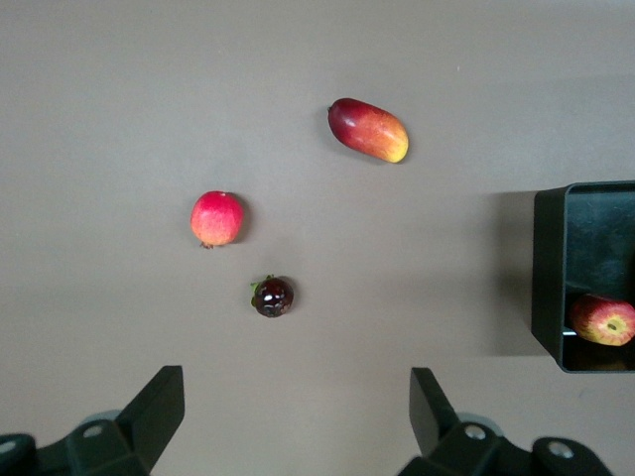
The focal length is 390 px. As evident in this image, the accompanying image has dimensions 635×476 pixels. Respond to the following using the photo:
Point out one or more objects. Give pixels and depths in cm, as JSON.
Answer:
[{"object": "apple", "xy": [602, 319], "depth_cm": 51.1}, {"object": "box", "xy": [551, 279], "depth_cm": 51.0}]

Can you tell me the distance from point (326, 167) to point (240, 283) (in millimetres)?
229

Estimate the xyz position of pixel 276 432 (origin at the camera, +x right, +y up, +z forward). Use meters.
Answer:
(-0.075, -0.323, 0.649)

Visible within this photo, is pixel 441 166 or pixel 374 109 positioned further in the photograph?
pixel 441 166

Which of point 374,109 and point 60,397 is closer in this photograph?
point 374,109

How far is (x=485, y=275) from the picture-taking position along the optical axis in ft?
1.906

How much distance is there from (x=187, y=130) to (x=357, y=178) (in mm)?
274

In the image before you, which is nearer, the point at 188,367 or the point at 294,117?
the point at 294,117

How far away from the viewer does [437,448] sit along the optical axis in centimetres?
9.8

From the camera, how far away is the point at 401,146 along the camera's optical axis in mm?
526

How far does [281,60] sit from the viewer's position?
56.6 cm

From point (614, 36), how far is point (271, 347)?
67.0 centimetres

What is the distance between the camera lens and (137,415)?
0.115m

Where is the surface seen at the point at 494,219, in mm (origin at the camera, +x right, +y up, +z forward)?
(258, 34, 569)

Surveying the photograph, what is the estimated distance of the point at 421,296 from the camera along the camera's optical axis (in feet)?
1.949

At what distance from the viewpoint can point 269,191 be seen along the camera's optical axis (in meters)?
0.595

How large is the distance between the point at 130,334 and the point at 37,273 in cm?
19.1

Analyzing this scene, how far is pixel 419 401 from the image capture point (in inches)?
5.41
